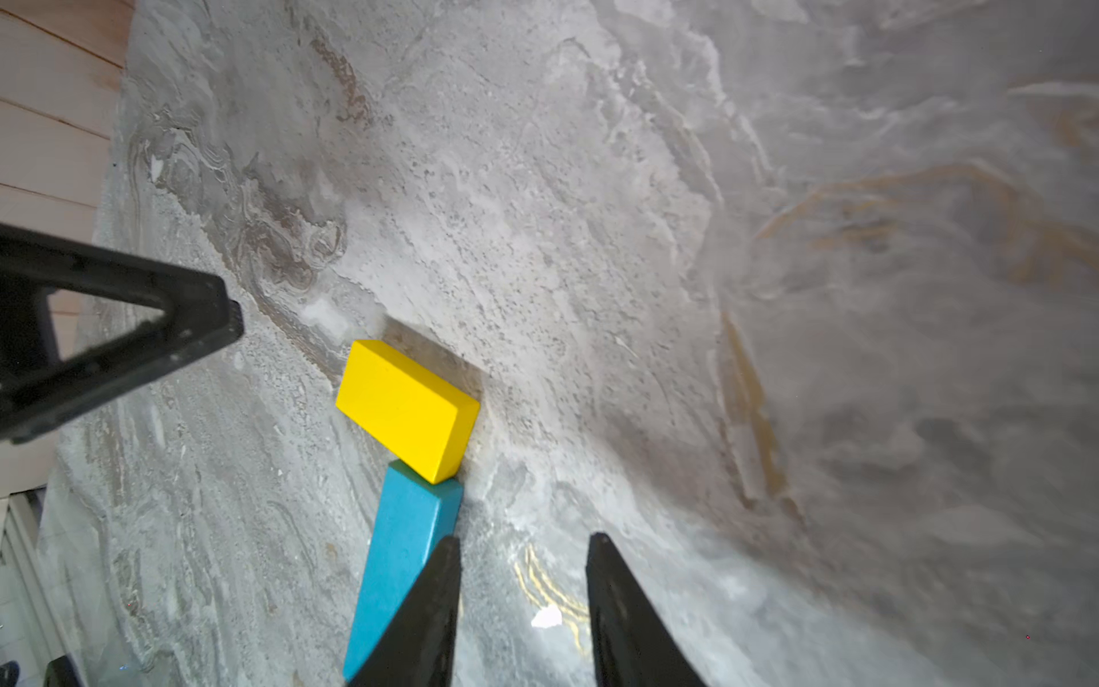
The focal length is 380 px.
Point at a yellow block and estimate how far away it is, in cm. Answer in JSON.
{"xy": [395, 397], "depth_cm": 15.0}
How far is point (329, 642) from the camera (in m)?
0.186
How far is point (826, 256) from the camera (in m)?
0.102
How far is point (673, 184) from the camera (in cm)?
12.0
